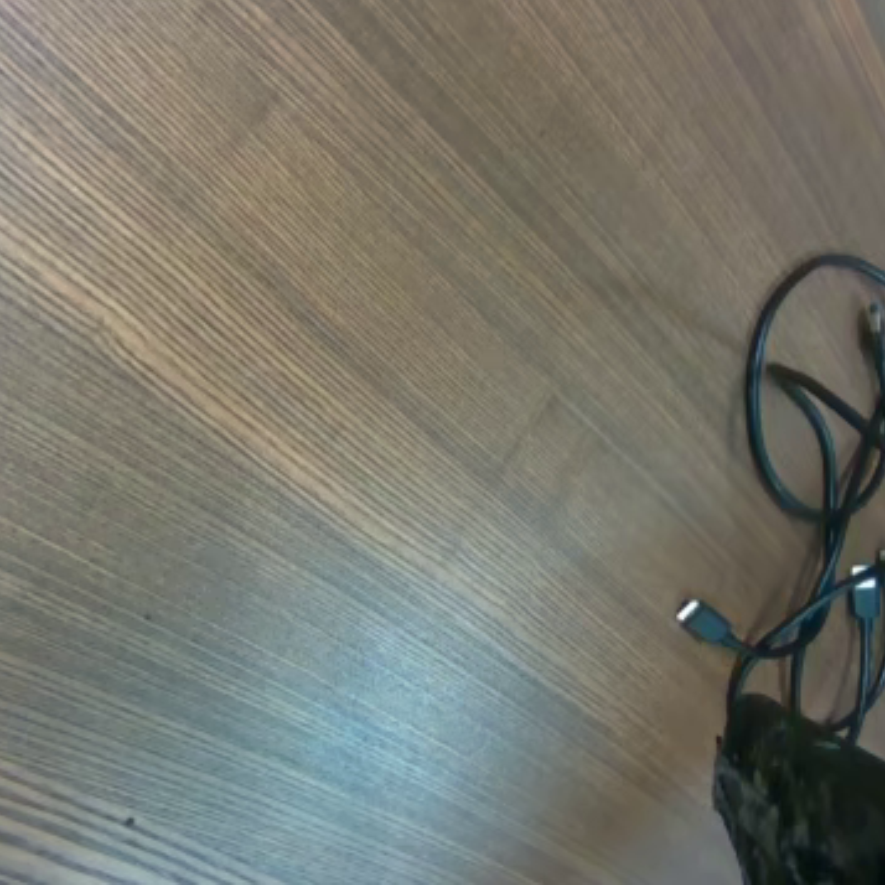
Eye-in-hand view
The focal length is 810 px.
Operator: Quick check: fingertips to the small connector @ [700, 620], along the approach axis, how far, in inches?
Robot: 10.2 inches
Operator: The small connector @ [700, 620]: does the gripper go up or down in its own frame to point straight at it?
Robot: down
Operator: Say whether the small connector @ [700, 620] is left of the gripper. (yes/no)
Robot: no
